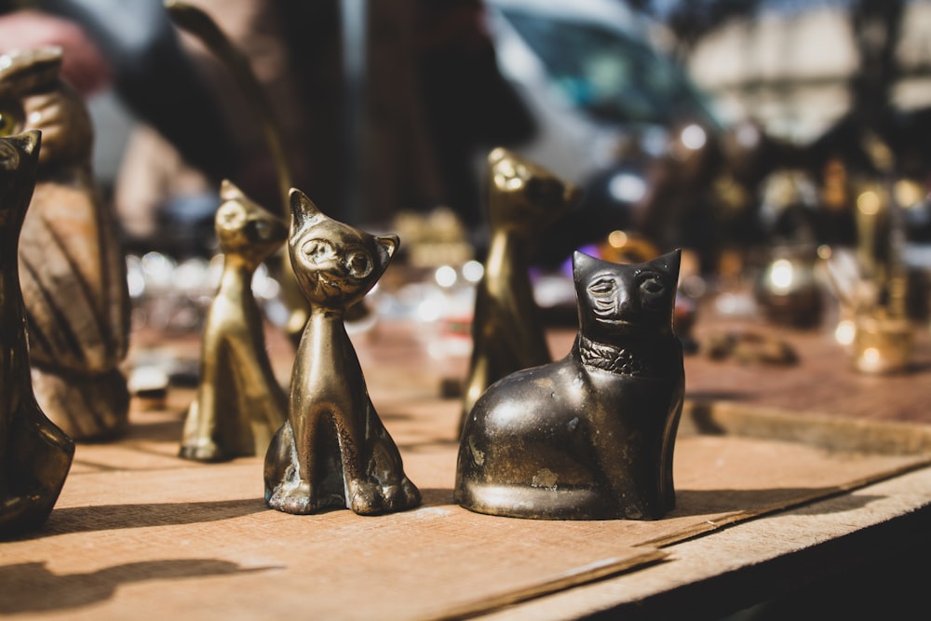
Q1. What is the real-world size of the sitting cat statue at 334,382 at its longest (centimeters)? Just the number.
A1. 10.0

